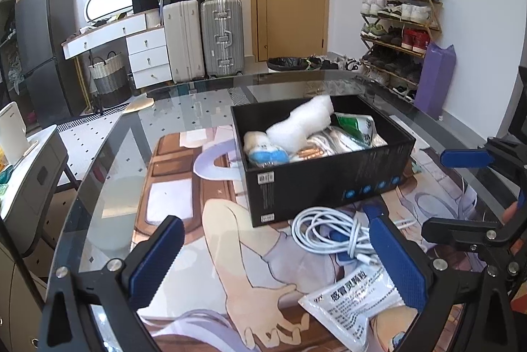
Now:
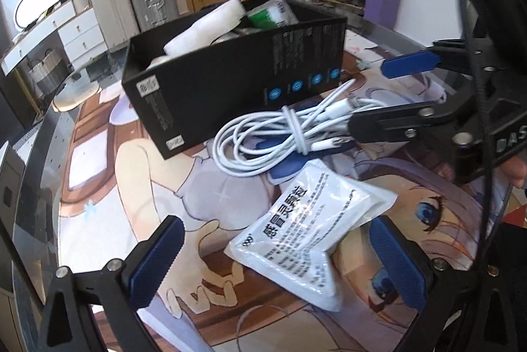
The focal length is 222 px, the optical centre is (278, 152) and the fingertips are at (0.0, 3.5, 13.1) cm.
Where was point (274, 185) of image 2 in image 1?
[340, 265]
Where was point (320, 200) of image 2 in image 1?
[374, 284]
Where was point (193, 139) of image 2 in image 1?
[280, 217]
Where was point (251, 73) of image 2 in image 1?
[340, 179]
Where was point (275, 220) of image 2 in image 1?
[340, 290]
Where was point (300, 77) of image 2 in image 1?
[371, 183]
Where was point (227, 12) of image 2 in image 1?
[324, 113]
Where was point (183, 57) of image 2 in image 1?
[298, 163]
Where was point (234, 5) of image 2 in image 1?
[328, 105]
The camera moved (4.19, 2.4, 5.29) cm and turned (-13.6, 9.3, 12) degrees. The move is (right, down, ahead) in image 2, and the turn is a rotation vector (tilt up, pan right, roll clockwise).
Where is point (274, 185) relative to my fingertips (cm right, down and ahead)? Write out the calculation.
Same point in image 1: (340, 265)
Lens distortion: too large to triangulate
Estimated depth ≈ 14.3 cm
Right of the camera = (x - centre x) · depth / focal length = (274 - 278) · 14.3 / 222 = -0.3 cm
Down from the camera = (y - centre y) · depth / focal length = (185 - 152) · 14.3 / 222 = 2.1 cm
From the fingertips = (right, down, depth) - fingertips = (-0.3, 2.1, 14.3) - (0.0, 3.5, 13.1) = (-0.3, -1.4, 1.2) cm
Between the fingers? no
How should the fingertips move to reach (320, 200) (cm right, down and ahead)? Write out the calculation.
Same point in image 1: (374, 284)
Lens distortion: too large to triangulate
Estimated depth ≈ 11.7 cm
Right of the camera = (x - centre x) · depth / focal length = (320 - 278) · 11.7 / 222 = 2.2 cm
Down from the camera = (y - centre y) · depth / focal length = (200 - 152) · 11.7 / 222 = 2.5 cm
From the fingertips = (right, down, depth) - fingertips = (2.2, 2.5, 11.7) - (0.0, 3.5, 13.1) = (2.2, -1.0, -1.4) cm
Between the fingers? maybe
